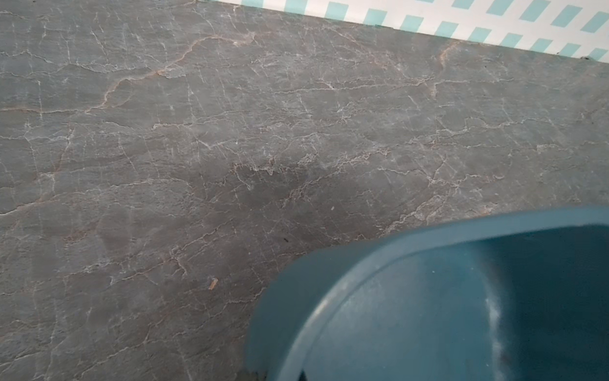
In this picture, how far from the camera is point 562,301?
Roughly 6.5 in from the viewpoint.
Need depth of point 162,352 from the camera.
About 7.7 in.
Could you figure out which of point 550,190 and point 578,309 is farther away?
Point 550,190, I'd say.
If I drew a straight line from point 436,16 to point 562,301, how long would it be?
approx 18.3 in
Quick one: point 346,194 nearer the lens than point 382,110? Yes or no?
Yes.
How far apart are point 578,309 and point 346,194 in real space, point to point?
Close to 6.9 in.
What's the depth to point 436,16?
Depth: 20.6 in.
